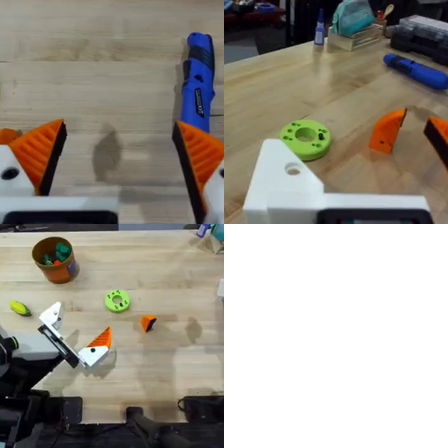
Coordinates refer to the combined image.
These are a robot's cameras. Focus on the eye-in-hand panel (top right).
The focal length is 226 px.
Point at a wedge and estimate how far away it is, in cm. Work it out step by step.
Pixel: (387, 130)
Edge pixels: (375, 123), (398, 132)
Span in pixels = sqrt((398 - 375)^2 + (132 - 123)^2) = 25 px
Real span ≈ 3.9 cm
Distance from the camera = focal length * real span / span in pixels = 226 * 3.9 / 25 = 35.3 cm
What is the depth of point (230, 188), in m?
0.323
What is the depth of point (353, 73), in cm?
64.6
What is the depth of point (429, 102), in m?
0.553
